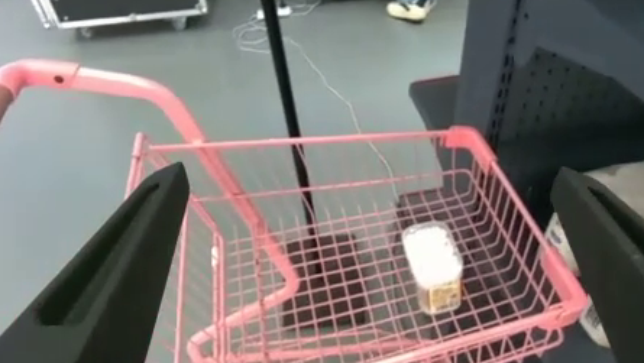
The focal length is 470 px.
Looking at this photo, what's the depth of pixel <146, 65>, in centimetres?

241.9 centimetres or so.

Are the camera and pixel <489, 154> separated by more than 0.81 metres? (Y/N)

N.

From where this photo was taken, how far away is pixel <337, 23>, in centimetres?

Its depth is about 252.7 centimetres.

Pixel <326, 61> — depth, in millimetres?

Close to 2285 millimetres.

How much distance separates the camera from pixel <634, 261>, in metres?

It's roughly 0.087 metres from the lens.

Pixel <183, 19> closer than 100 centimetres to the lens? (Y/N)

N.

